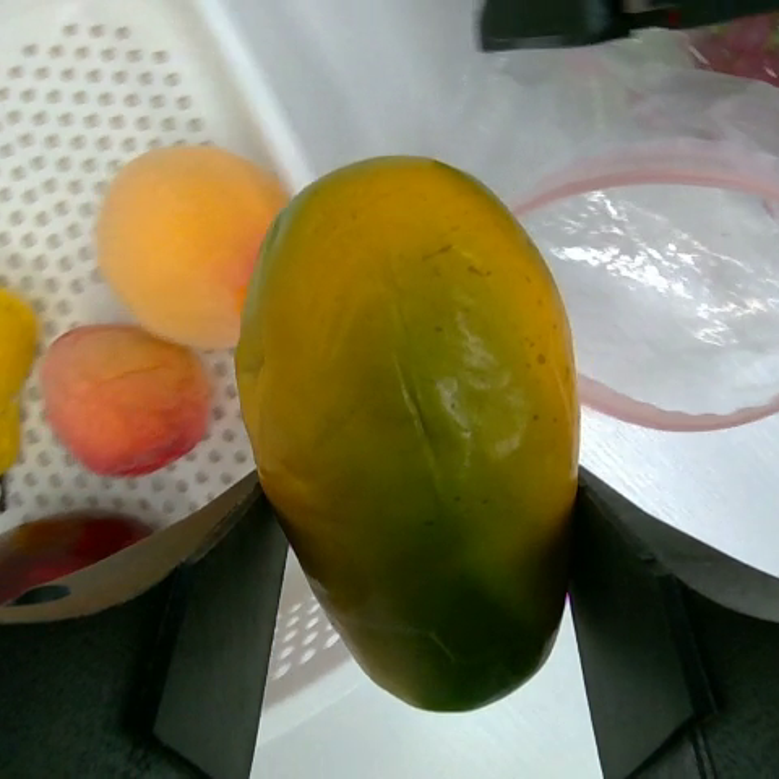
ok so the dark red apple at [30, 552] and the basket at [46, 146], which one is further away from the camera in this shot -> The basket
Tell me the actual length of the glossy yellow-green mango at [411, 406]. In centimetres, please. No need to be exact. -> About 10cm
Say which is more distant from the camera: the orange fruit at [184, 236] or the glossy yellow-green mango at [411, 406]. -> The orange fruit
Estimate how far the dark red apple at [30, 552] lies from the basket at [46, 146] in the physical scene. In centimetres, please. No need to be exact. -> About 19cm
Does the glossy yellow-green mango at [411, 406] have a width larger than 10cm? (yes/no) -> No
